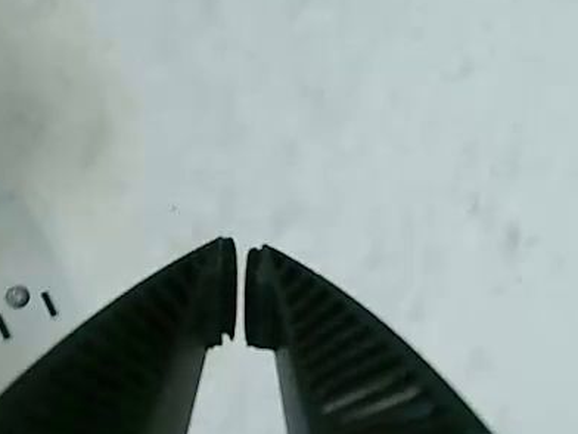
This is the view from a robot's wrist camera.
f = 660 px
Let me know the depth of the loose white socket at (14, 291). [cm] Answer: It's about 16.3cm away.
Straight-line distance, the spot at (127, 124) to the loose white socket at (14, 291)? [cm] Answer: I'd say 6.0cm.
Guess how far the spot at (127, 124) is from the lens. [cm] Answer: It's about 19.7cm away.
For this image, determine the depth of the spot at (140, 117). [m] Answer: 0.199m, roughly.
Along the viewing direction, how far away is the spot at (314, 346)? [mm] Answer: Close to 103mm.
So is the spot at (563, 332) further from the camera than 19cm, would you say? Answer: Yes.
